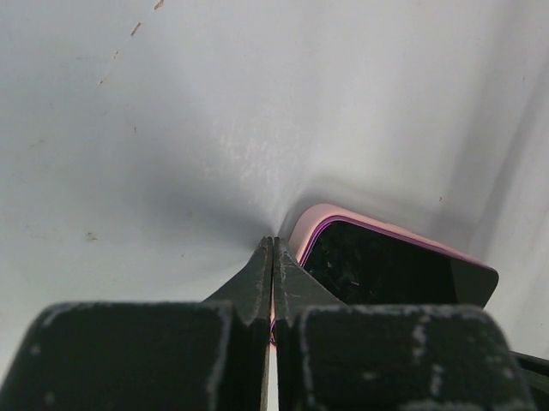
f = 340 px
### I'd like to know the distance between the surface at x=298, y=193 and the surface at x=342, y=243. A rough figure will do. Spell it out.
one inch

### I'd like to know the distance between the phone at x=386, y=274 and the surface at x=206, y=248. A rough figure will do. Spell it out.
three inches

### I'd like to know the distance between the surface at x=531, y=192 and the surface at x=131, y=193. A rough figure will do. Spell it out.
ten inches

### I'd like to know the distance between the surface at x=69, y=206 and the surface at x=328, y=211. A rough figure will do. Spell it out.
four inches

